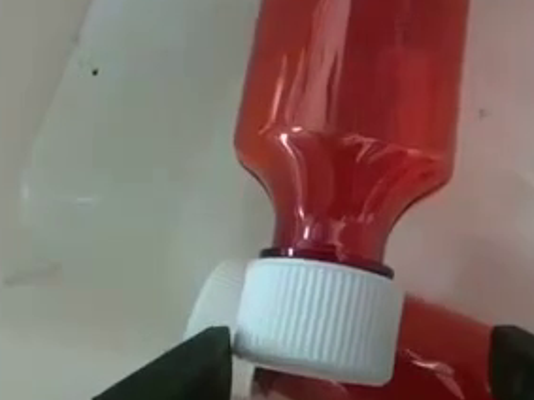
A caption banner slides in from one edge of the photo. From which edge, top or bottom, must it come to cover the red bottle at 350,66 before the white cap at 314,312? top
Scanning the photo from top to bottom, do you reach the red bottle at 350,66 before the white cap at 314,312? yes
